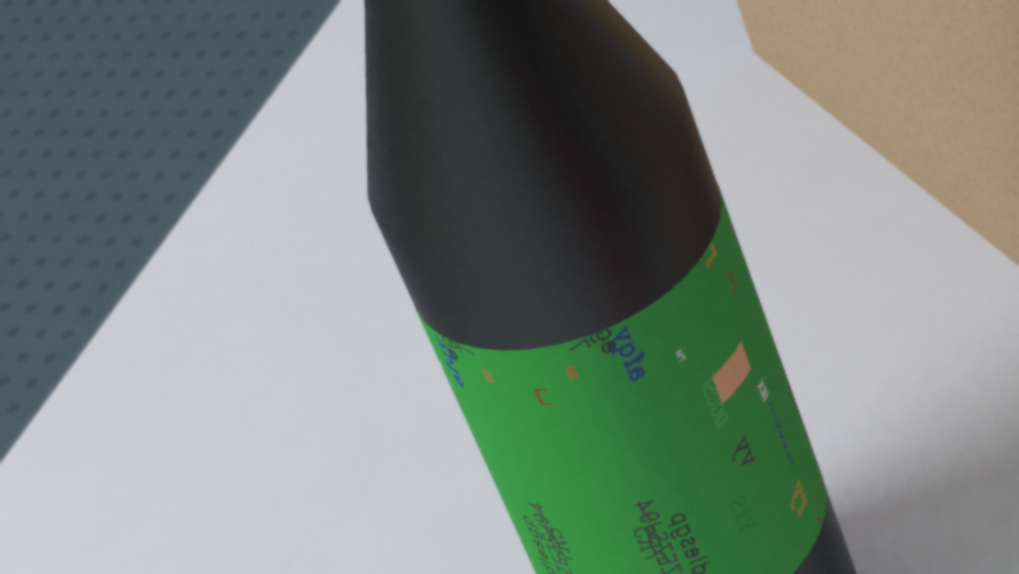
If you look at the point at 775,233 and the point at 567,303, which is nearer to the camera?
the point at 567,303

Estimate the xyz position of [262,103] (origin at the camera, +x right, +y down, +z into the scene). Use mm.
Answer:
(-208, -154, 2322)

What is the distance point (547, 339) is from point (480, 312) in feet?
0.042

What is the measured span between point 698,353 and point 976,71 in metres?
0.138

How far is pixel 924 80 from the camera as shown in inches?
24.94

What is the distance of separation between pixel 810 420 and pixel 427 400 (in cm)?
10.2

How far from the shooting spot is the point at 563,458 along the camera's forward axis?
0.502m

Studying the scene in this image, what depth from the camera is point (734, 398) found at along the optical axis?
0.505 meters

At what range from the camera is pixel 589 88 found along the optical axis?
1.533ft

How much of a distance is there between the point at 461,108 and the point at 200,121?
1890 millimetres

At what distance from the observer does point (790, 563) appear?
52.9cm

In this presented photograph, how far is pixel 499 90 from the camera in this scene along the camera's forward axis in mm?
462

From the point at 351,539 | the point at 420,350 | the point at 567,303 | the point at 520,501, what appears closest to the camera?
the point at 567,303

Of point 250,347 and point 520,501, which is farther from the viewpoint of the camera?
point 250,347

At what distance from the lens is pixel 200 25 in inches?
96.88

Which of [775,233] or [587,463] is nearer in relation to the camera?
[587,463]

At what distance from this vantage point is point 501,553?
0.623 meters

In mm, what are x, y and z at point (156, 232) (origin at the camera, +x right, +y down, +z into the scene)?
(-284, -44, 2223)

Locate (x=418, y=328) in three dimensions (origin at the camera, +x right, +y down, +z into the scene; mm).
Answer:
(-23, 11, 698)

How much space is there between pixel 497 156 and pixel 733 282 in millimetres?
59

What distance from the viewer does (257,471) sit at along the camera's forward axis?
26.57 inches

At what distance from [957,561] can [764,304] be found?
0.105 m

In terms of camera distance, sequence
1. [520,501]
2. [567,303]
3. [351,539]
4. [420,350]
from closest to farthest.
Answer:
[567,303]
[520,501]
[351,539]
[420,350]
